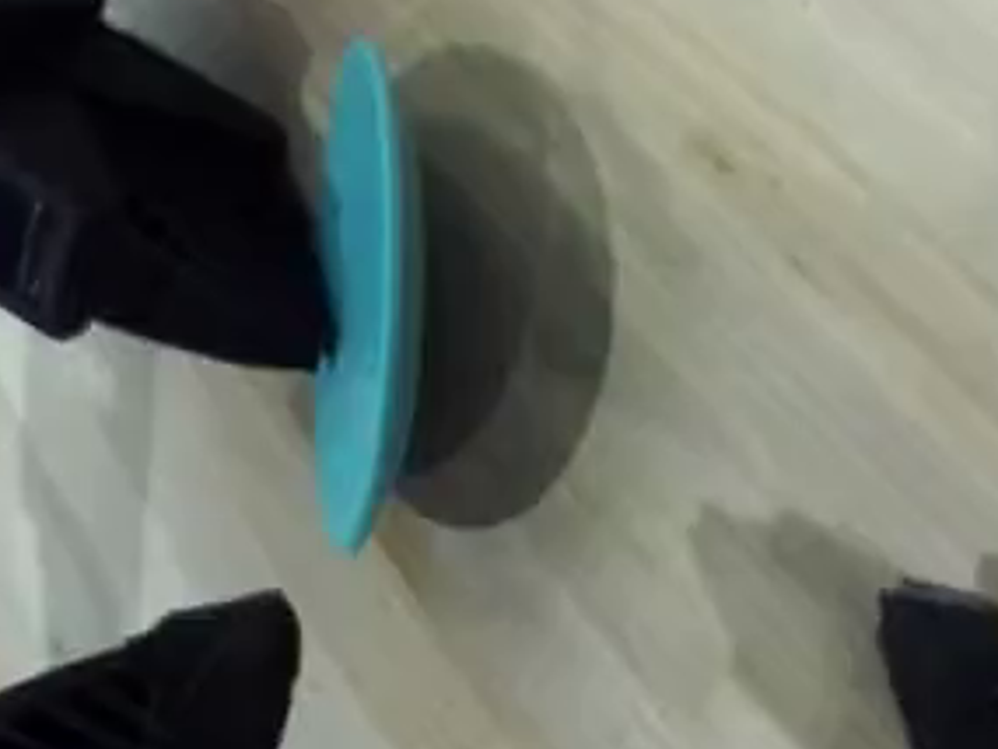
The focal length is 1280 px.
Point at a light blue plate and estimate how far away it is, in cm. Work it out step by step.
Location: (383, 369)
Edge pixels: (363, 544), (374, 47)
Size in pixels = sqrt((374 - 363)^2 + (544 - 47)^2) = 497 px
Real size ≈ 10.1 cm
Depth = focal length * real size / size in pixels = 1280 * 10.1 / 497 = 26.0 cm
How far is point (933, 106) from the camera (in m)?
0.21
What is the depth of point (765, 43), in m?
0.23
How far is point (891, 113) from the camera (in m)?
0.22
